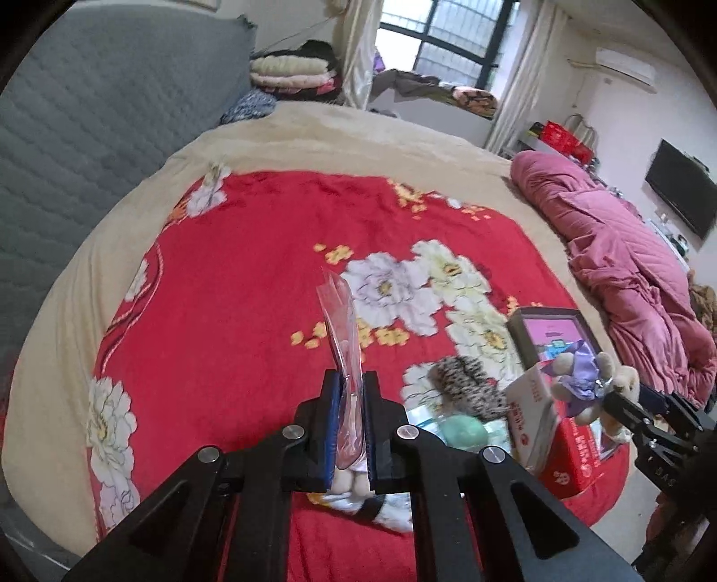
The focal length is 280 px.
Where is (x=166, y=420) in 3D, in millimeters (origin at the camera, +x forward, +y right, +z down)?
(218, -192, 116)

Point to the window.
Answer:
[441, 43]

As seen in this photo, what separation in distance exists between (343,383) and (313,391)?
0.19 meters

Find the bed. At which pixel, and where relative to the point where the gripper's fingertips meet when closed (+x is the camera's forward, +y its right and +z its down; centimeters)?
(250,250), offset (28.1, -16.3, -12.3)

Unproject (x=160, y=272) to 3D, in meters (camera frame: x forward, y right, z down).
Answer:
(0.344, -0.293, -0.051)

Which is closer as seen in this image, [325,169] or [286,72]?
[325,169]

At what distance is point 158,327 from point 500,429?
43.9 centimetres

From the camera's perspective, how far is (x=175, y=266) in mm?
358

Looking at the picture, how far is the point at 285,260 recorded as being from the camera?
41.3cm

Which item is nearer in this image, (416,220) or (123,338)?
(123,338)

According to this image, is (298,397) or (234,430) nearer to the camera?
(234,430)

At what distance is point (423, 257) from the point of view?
1.598 feet

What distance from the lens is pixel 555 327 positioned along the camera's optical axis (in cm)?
44.5

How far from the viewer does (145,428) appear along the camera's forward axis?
0.19 metres

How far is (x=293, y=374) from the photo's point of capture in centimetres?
29.7

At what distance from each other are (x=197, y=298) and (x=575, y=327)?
2.318 ft

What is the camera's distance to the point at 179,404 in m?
0.24

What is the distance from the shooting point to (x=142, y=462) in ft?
0.55

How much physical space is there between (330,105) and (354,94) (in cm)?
74.6
